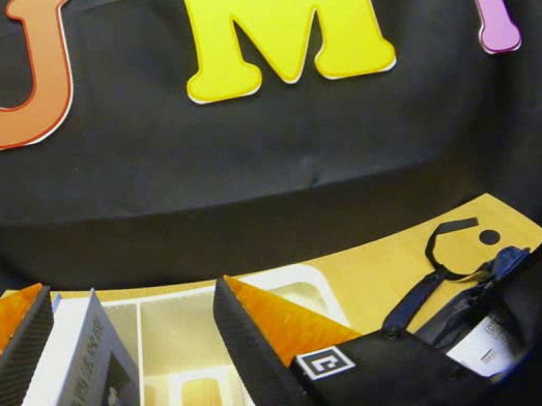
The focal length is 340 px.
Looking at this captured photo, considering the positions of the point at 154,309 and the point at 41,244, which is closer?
the point at 154,309

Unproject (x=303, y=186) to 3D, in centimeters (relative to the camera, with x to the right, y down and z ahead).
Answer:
(5.1, -2.6, 51.8)

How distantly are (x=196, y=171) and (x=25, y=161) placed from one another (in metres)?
0.270

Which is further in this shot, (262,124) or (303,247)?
(303,247)

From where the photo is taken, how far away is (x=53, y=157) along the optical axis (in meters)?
0.403

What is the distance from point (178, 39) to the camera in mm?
383

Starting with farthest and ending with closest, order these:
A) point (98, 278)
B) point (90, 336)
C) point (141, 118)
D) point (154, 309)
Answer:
point (98, 278) → point (141, 118) → point (154, 309) → point (90, 336)

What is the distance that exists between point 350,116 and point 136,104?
32.6 centimetres

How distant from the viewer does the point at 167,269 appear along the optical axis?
0.545 m

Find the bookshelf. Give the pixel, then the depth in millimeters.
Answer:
(181,378), 378 millimeters

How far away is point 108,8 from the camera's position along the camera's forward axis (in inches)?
13.36

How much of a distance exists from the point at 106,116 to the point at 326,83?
1.088 feet

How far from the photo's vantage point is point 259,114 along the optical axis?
1.490 ft

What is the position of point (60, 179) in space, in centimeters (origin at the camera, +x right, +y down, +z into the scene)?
(-31.5, -3.3, 42.1)

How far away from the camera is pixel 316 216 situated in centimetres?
55.7

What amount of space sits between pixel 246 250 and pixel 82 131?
1.131 ft

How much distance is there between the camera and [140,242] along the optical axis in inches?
19.73

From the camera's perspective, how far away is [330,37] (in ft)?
1.399
